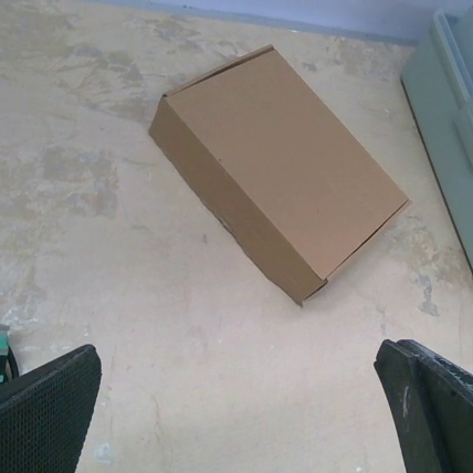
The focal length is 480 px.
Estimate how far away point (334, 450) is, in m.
0.49
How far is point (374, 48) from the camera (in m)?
0.78
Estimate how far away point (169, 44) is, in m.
0.60
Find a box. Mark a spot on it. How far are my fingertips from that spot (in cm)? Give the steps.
Where the fingertips would meet: at (249, 347), depth ≈ 14.8 cm
Box: at (275, 166), depth ≈ 51.5 cm
Forward = object depth - fingertip depth = 51.5 - 14.8 = 36.7 cm
Right of the fingertips ≈ 0.9 cm
Down from the fingertips ≈ -13.6 cm
Distance = √(forward² + right² + down²) = √(36.7² + 0.9² + (-13.6)²) = 39.1 cm
